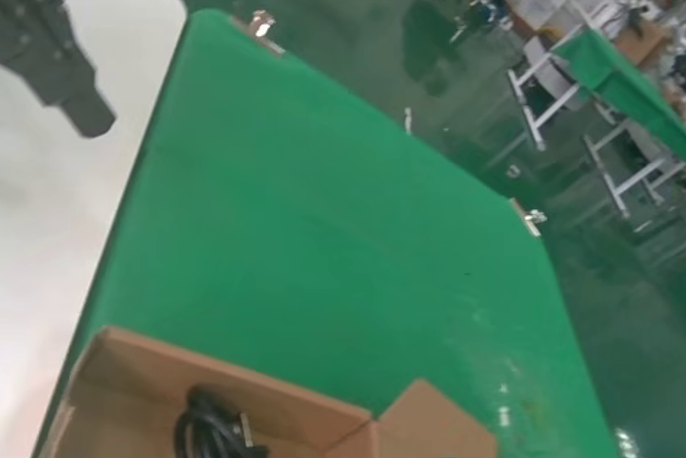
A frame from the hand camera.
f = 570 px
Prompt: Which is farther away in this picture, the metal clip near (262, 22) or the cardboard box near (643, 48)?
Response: The cardboard box.

